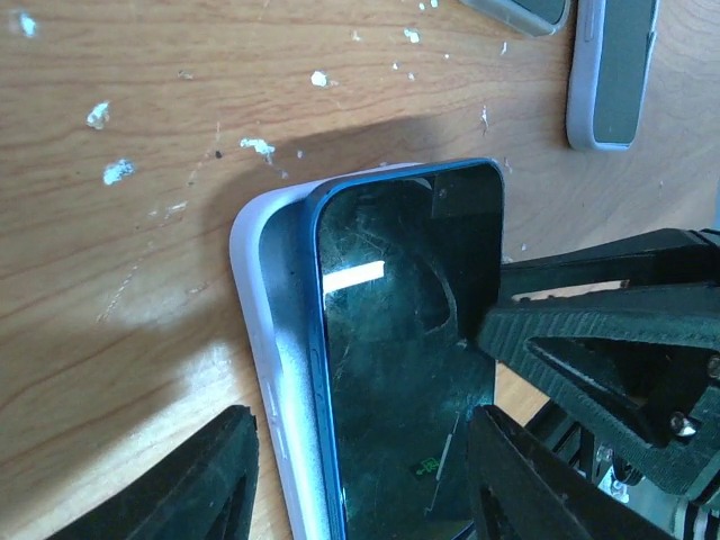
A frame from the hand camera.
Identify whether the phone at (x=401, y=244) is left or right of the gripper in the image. right
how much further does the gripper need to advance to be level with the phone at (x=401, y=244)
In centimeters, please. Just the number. 4
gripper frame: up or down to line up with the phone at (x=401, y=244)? up
